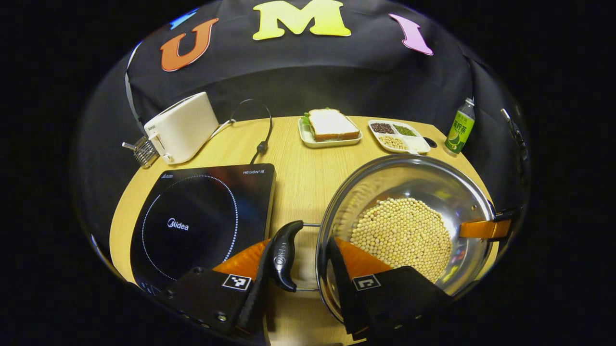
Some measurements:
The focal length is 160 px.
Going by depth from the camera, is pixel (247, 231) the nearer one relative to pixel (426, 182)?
Yes.

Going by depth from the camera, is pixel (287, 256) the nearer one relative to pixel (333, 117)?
Yes.

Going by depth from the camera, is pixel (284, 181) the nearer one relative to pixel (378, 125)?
Yes.

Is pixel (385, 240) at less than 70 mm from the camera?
No.

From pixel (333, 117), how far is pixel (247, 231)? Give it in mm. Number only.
334

